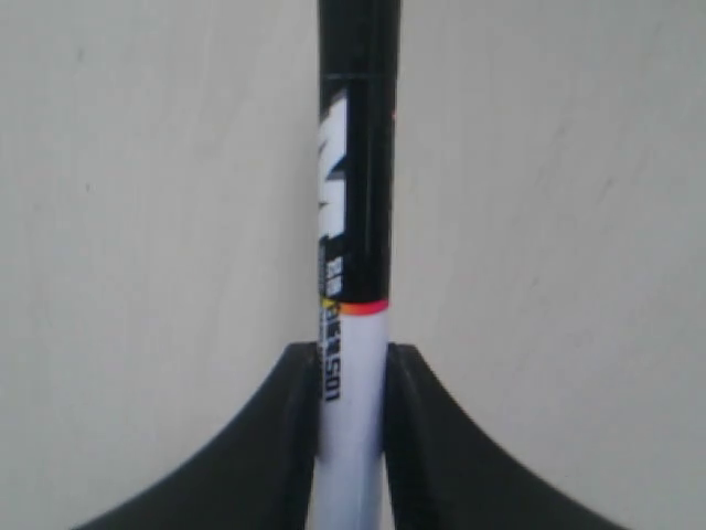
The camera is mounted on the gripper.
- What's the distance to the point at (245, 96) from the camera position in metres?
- about 0.153 metres
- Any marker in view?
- yes
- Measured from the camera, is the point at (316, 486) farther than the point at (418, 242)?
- no
